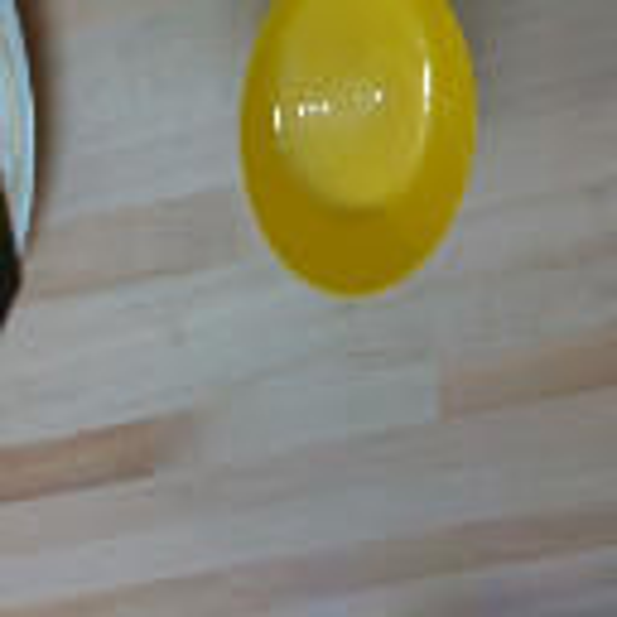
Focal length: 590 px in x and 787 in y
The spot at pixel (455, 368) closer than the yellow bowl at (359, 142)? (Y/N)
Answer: N.
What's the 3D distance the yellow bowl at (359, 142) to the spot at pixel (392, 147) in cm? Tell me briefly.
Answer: Around 1.9cm.
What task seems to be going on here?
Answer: It may be a tabletop task involving dishes, but nothing is clearly being handled in this view.
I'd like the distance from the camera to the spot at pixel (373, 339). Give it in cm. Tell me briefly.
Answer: That's 37.8cm.
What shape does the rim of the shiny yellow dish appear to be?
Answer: Its rim looks oval from this view.
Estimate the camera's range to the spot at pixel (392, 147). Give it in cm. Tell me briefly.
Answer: Close to 33.1cm.
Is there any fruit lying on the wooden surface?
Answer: No, there is no fruit in view.
